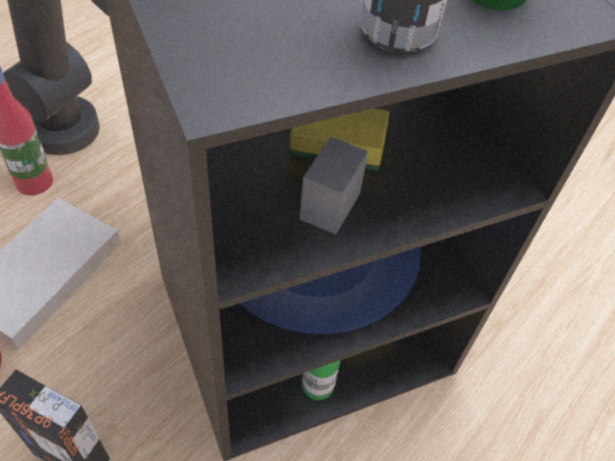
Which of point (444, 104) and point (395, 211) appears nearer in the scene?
point (395, 211)

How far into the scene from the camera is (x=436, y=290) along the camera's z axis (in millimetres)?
776

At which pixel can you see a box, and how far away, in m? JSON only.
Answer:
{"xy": [38, 272], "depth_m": 0.945}

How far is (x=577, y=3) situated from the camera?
489 mm

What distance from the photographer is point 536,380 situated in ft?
3.06

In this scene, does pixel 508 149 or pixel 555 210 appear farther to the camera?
pixel 555 210

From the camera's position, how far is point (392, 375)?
2.989ft

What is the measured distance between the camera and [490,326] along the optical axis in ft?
3.22

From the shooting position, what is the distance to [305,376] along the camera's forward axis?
0.85 m

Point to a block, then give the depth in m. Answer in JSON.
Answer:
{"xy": [332, 184], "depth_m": 0.541}

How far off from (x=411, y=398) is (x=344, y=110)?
59.0 centimetres

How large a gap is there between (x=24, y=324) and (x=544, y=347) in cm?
73.3

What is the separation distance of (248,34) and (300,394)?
56.6 cm

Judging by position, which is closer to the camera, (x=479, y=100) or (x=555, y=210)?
(x=479, y=100)

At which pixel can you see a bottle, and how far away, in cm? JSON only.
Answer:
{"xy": [15, 134], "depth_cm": 96.7}

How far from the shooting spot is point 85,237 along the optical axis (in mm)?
986

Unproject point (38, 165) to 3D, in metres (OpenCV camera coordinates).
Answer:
(-0.421, -0.101, 1.034)

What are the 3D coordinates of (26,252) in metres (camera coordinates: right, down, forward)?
(-0.410, 0.032, 0.964)

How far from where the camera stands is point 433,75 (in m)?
0.43

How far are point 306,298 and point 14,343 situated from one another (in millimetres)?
425
